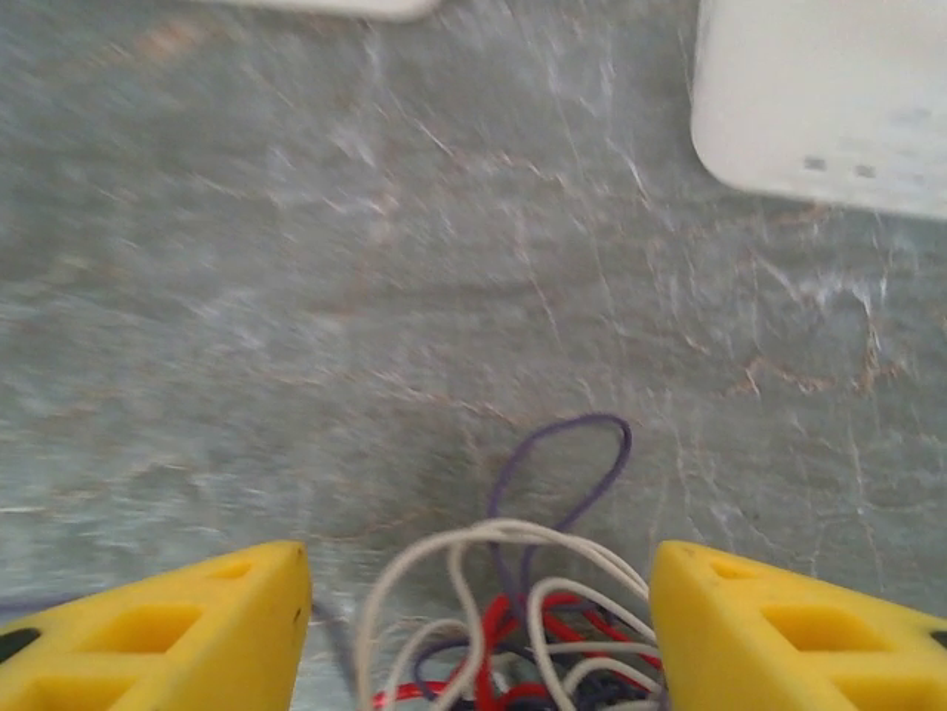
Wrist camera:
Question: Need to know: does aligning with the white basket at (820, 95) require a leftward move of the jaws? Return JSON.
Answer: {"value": false}

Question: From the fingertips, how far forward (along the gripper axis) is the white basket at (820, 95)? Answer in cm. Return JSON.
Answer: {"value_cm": 7}

